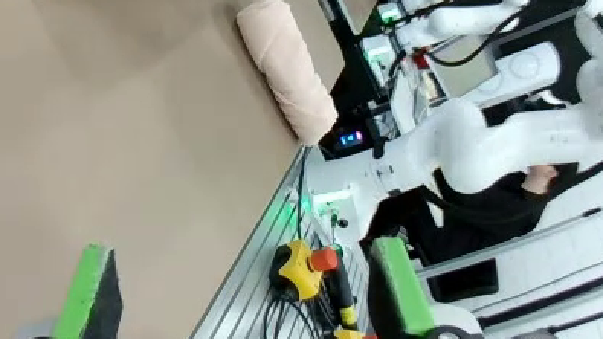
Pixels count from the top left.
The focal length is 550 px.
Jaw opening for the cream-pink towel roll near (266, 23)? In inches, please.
My estimate is 2.7 inches.
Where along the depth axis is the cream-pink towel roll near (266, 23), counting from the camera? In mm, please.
It's roughly 744 millimeters from the lens.
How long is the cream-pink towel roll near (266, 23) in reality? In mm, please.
Estimated 214 millimeters.
